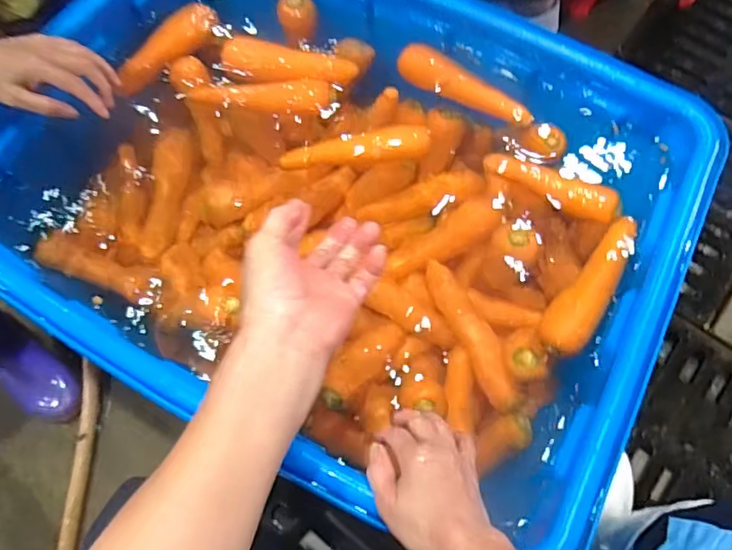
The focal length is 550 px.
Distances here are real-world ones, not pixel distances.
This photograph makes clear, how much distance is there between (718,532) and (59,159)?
721 mm

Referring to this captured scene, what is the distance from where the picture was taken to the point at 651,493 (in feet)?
2.66

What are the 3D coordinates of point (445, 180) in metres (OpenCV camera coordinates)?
(0.100, -0.121, 0.691)

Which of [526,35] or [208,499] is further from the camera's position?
[526,35]

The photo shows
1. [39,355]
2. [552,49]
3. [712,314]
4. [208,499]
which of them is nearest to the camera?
[208,499]

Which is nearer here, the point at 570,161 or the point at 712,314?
the point at 570,161

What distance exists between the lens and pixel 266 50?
0.67m

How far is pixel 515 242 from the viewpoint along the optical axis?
60.1cm

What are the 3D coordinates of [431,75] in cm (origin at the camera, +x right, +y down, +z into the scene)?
(8.0, -24.3, 65.9)

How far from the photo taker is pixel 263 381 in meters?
0.30

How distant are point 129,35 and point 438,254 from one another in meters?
0.47

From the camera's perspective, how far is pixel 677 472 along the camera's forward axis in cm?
80.3

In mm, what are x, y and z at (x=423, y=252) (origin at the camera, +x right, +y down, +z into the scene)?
(73, -30, 694)

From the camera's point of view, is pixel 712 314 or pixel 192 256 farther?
pixel 712 314

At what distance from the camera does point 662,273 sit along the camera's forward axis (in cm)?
51.3

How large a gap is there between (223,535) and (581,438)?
310 mm

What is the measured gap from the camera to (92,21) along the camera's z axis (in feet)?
2.03

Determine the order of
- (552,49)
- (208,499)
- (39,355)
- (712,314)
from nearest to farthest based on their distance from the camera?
(208,499) → (552,49) → (39,355) → (712,314)

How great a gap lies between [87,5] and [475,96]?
460mm

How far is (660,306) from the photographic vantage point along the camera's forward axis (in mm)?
497

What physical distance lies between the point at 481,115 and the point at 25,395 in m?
0.69

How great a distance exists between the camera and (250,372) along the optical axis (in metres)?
0.30

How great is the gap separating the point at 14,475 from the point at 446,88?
2.453ft
